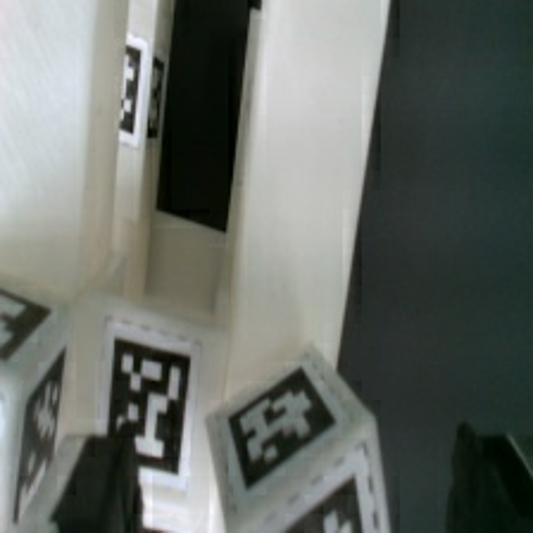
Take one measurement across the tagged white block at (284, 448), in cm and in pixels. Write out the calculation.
Real span ≈ 3.5 cm
Edges: (214, 458), (377, 437)
Span in the image = √((377 − 214)² + (458 − 437)²) = 164 px
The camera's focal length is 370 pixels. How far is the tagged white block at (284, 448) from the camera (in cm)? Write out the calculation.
Distance from the camera = focal length × real span ÷ span in the image = 370 × 3.5 ÷ 164 = 7.9 cm
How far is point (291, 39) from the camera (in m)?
0.099
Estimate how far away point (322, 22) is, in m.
0.099
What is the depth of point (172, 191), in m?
0.195
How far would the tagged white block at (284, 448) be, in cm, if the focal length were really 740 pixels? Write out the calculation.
Distance from the camera = focal length × real span ÷ span in the image = 740 × 3.5 ÷ 164 = 15.8 cm
